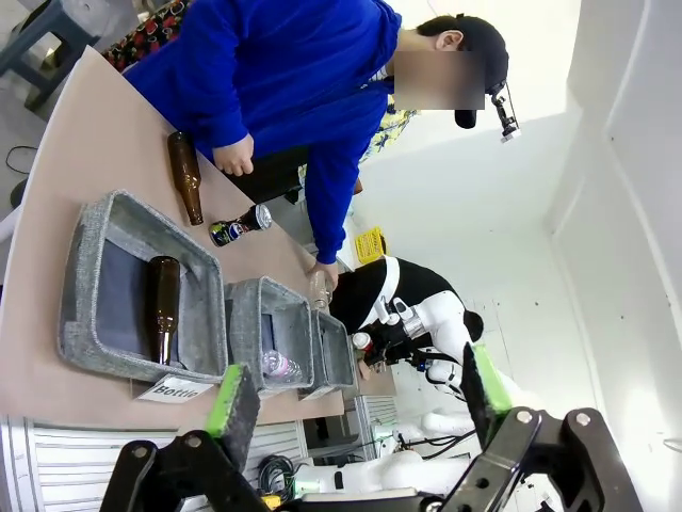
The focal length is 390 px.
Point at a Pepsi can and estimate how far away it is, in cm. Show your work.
Location: (240, 226)
Endpoints: (211, 238), (269, 213)
Size in the image = sqrt((269 - 211)^2 + (238 - 213)^2) = 63 px
Actual size ≈ 13.9 cm
Distance from the camera = focal length * actual size / size in the image = 390 * 13.9 / 63 = 86.0 cm
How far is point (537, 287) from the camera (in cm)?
340.8
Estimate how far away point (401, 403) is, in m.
3.47
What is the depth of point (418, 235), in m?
3.42
